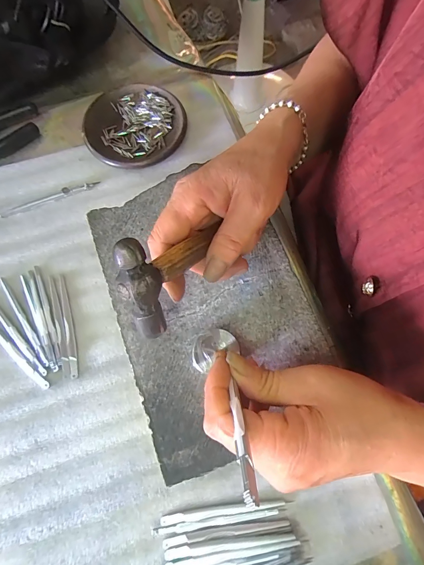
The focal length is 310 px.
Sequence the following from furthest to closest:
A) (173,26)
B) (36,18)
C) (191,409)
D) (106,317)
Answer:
(173,26) > (36,18) > (106,317) > (191,409)

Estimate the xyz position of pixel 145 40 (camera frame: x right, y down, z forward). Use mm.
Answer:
(-78, -285, 369)

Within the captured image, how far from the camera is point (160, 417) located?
23.1cm

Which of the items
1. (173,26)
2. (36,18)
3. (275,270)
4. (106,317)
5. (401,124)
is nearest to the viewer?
(401,124)

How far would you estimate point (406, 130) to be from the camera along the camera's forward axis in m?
0.180

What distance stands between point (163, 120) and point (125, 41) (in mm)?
156

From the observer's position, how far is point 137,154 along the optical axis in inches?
13.83

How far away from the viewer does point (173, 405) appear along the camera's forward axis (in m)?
0.233

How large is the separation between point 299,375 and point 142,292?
0.337 feet

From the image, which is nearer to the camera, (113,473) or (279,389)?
(279,389)

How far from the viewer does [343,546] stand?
0.255 metres

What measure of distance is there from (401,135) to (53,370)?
12.80 inches

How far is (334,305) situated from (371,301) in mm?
113

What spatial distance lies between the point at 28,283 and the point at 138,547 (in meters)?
0.256

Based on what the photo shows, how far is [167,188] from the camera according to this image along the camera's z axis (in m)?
0.285

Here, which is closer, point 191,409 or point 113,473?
point 191,409

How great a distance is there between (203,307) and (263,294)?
0.166ft

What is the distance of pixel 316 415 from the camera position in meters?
0.161

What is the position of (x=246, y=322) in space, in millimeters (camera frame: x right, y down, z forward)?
(28, 33, 252)

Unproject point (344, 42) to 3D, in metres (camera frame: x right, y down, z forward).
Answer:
(0.107, -0.194, 0.252)

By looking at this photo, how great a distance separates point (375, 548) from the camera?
0.255 meters

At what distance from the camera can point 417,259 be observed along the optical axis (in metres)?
0.192

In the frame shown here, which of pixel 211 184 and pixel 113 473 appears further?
pixel 113 473
